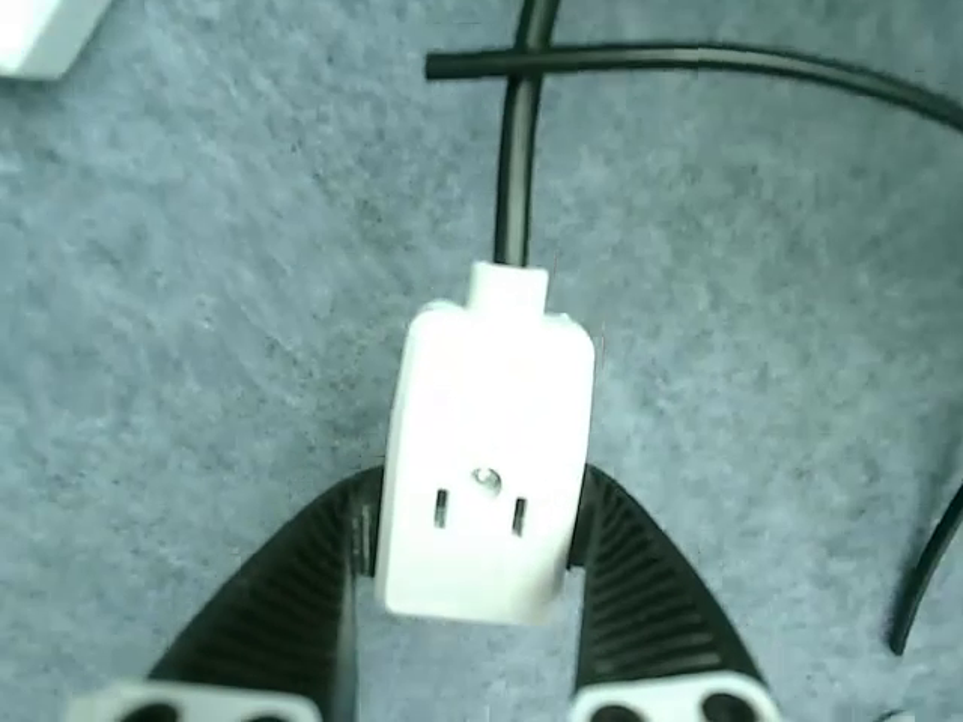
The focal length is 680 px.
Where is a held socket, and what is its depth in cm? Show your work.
Location: (482, 391)
Opposite edges: (388, 432), (585, 454)
Apparent size = √((585 - 388)² + (454 - 432)²) = 198 px
Real size ≈ 3.3 cm
Distance = focal length · real size / apparent size = 680 · 3.3 / 198 = 11.3 cm
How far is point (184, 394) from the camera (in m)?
0.170
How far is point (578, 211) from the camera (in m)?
0.158
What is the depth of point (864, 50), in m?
0.150
